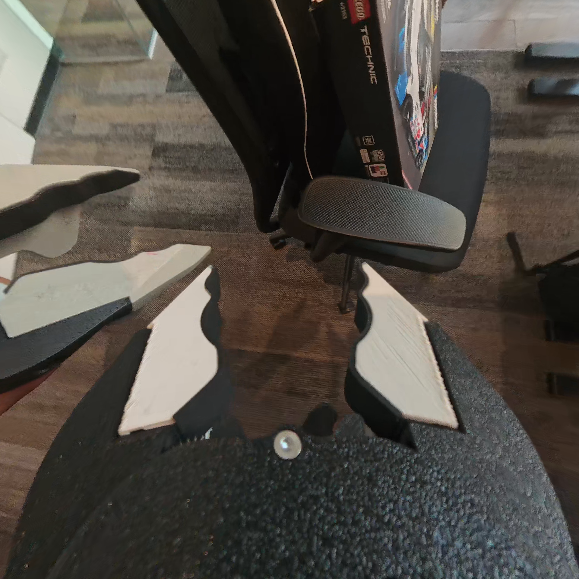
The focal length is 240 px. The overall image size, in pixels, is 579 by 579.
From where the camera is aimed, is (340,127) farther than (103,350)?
No

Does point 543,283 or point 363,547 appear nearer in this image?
point 363,547

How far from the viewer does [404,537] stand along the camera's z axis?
40 millimetres

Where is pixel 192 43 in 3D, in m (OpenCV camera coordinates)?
(-0.105, -0.266, 0.263)

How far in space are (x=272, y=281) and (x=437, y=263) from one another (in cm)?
64.7

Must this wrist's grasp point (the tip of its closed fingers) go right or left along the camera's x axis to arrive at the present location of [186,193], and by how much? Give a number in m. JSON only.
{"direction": "left", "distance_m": 0.493}

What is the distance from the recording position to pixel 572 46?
1051mm

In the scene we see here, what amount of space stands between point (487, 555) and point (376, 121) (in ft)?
1.396

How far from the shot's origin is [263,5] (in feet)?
0.751

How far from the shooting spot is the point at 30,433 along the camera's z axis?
103.0 centimetres

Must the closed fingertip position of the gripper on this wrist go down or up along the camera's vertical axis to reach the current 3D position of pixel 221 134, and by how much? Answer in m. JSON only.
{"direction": "up", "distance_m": 0.752}

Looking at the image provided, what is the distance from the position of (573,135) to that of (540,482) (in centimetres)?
163.7

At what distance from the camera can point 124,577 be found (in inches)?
1.43

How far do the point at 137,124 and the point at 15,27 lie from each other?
706 mm

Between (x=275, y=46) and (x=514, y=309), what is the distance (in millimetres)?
1140

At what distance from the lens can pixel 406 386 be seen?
68 millimetres

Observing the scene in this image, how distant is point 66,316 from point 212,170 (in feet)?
4.088

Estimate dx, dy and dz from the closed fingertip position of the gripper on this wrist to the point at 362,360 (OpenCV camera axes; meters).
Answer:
(0.023, 0.036, -0.077)

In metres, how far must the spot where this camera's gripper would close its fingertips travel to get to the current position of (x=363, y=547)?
0.127

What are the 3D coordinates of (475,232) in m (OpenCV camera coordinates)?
(0.756, -0.234, 0.988)

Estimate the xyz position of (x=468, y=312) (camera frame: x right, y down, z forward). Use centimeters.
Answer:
(69.0, 8.8, 93.4)

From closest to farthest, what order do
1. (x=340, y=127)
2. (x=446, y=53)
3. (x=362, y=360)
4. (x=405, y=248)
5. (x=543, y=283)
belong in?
(x=362, y=360), (x=340, y=127), (x=405, y=248), (x=543, y=283), (x=446, y=53)

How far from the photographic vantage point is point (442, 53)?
114.6 centimetres

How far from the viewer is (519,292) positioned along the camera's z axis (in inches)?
36.55

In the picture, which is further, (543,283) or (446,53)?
(446,53)

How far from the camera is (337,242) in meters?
0.475

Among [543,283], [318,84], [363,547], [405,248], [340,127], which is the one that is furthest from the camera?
[543,283]
